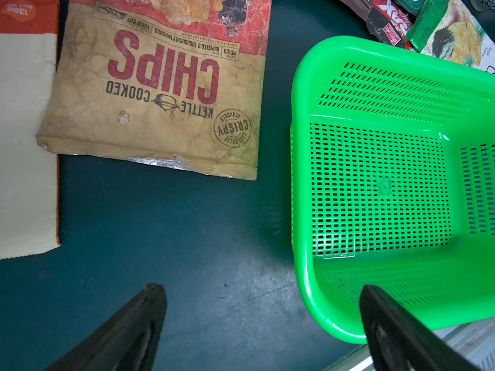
### If something struck the empty green basket located at column 381, row 186 on its right as seen in the photo, would the empty green basket located at column 381, row 186 move toward the middle or the edge of the frame?
the middle

### Sweeping your eyes across from the left edge, would the empty green basket located at column 381, row 186 be seen after or before the midpoint?
after

